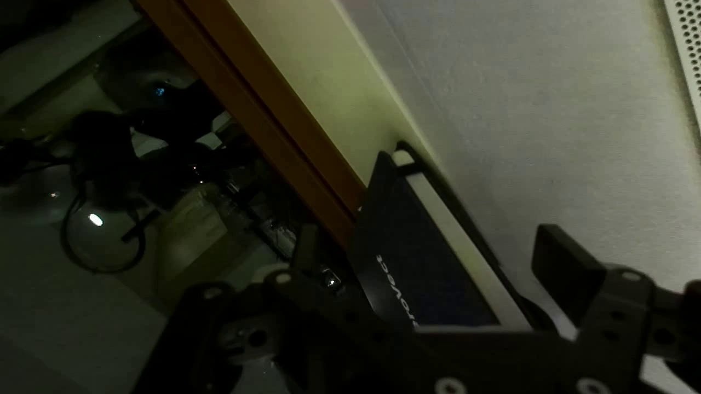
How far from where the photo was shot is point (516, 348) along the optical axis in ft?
0.296

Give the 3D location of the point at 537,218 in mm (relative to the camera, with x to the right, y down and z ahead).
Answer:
(113, 12, 246)

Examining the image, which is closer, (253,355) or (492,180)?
(253,355)

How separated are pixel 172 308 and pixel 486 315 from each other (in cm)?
423.0

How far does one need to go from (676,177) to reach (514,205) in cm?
15.3

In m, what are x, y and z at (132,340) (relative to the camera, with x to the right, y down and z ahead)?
(-1.981, 1.279, 3.605)

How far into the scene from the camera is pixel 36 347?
10.927 feet

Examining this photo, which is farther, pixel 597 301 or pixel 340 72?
pixel 340 72

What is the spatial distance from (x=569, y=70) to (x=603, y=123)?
4.6 cm

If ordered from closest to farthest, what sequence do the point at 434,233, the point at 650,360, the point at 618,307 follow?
the point at 618,307 → the point at 434,233 → the point at 650,360

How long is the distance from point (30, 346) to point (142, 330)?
0.820m

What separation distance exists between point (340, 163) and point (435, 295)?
0.158 meters

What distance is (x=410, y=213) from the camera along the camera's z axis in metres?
0.212

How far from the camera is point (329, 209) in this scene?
0.394m

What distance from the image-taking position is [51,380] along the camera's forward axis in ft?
11.192

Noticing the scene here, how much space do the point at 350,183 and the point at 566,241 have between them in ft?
0.750

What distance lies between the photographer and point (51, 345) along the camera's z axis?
336.9 centimetres

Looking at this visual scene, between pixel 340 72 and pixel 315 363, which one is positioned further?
pixel 340 72

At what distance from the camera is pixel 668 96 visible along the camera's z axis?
26.8 cm

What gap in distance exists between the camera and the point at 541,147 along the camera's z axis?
0.771ft

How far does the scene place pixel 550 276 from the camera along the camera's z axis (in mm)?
149

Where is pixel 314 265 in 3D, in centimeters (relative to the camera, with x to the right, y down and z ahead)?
(-1.2, 2.1, 12.8)

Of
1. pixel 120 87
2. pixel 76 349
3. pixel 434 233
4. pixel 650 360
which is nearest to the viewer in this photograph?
pixel 434 233
